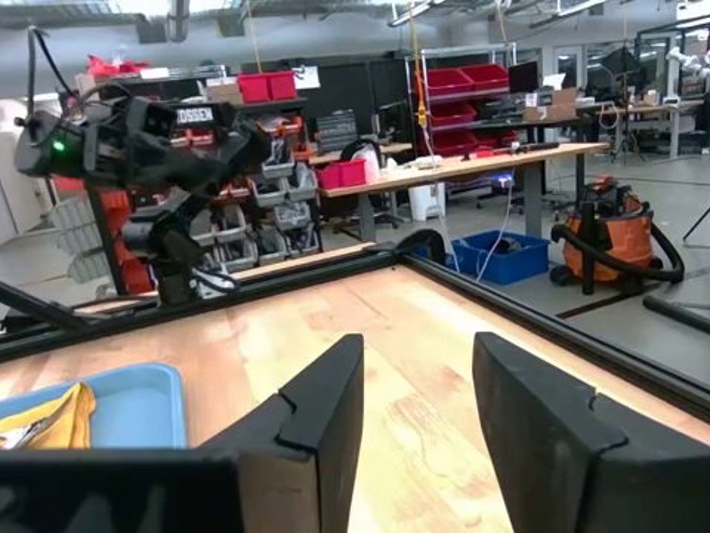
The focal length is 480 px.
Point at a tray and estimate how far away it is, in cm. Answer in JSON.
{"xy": [139, 393], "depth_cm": 50.7}
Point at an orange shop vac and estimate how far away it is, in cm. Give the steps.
Position in the image: (607, 230)
Edges: (617, 182), (617, 285)
Apparent span = 285 − 182 = 103 px
True span ≈ 53.4 cm
Depth = focal length × true span / apparent span = 480 × 53.4 / 103 = 248.9 cm
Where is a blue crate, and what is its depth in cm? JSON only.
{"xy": [511, 267], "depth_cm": 287.1}
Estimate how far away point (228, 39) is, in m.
4.804
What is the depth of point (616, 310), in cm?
231.8
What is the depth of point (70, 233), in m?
2.315
